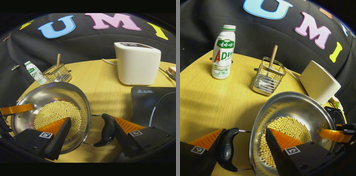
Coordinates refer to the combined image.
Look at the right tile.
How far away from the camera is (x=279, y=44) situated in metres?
0.564

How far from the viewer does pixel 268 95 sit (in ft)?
0.923

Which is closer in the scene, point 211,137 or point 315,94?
point 211,137

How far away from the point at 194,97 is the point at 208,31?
1.697 feet

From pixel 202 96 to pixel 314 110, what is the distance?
33.9 cm

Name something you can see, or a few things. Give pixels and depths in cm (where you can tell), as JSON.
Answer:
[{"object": "black induction cooktop", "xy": [333, 115]}, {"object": "white toaster", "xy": [319, 81], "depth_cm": 36.5}, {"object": "wire basket", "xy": [268, 77]}, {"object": "white bottle", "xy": [223, 53], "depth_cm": 19.2}, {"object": "wooden table", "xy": [196, 106], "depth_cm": 14.6}, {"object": "steel pot", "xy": [289, 106], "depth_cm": 23.9}]

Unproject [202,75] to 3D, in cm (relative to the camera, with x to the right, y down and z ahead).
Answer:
(-21.5, -5.4, 22.7)

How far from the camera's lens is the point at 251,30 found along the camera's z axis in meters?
0.447

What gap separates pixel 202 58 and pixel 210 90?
0.239m

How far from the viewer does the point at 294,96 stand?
0.757 feet

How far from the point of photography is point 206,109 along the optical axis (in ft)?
0.511

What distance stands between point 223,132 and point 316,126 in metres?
0.286

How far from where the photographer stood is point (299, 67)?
2.405 ft

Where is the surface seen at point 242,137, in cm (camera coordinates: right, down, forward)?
(-4.8, 11.7, 14.8)

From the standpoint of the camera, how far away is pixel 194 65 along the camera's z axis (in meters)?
0.240

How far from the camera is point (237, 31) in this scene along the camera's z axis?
42.8cm

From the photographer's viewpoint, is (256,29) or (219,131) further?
(256,29)

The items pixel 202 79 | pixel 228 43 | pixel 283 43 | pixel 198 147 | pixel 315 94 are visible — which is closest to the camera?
pixel 198 147
